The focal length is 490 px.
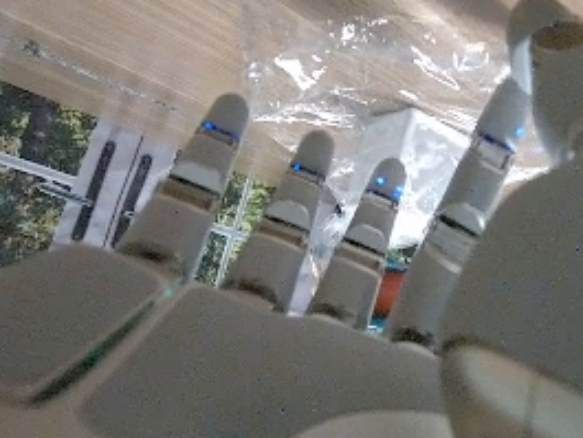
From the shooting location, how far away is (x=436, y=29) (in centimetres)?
16.8

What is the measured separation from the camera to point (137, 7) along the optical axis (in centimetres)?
26.4

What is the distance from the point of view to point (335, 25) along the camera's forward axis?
0.20m

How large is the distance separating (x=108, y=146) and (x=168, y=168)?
0.08m

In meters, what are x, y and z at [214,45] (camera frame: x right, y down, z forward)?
(-0.039, -0.087, 0.277)

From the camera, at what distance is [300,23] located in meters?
0.20

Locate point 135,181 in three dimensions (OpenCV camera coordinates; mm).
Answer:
(-204, -48, 735)

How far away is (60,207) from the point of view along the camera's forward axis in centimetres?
70.1

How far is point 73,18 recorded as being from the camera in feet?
1.06

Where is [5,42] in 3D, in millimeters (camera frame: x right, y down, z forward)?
(-225, -134, 457)

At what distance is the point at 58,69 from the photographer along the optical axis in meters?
0.48

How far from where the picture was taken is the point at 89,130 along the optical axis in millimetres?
710

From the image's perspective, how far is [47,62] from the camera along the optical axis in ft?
1.54
